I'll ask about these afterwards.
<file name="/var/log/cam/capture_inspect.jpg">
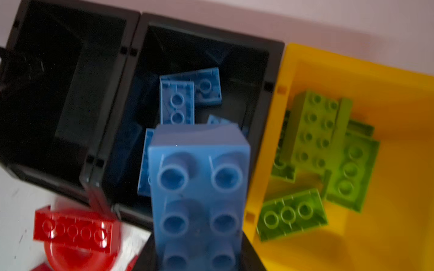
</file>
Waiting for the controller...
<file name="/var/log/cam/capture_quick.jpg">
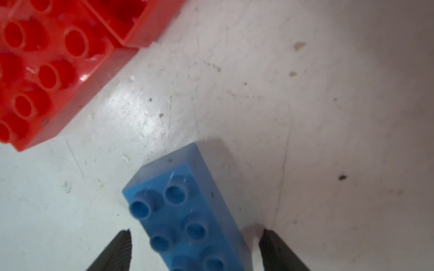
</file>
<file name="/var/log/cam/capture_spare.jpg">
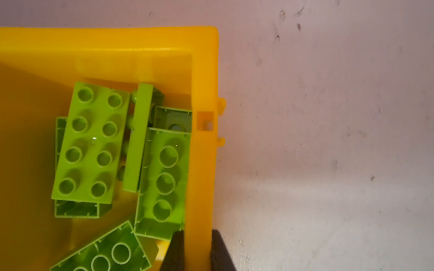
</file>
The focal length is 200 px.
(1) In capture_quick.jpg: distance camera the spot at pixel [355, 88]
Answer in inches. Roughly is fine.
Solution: 3 inches
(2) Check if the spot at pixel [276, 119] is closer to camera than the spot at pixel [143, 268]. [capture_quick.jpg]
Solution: yes
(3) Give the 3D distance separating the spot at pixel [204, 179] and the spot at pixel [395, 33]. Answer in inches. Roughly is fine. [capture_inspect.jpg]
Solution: 11 inches
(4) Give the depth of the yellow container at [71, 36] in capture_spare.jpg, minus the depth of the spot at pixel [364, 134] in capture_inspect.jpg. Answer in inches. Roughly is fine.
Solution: -4 inches
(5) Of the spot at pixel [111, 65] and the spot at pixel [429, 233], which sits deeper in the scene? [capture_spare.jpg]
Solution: the spot at pixel [429, 233]
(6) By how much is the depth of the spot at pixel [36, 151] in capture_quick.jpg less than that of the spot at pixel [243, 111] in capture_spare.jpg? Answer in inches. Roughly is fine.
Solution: 2 inches
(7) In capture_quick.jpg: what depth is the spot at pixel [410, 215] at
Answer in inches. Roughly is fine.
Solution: 4 inches
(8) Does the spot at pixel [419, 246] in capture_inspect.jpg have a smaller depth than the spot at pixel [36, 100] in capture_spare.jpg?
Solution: no
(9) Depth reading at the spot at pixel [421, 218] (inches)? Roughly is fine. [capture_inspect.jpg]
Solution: 6 inches
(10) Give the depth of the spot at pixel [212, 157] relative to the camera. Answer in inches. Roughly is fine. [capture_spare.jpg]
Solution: 3 inches
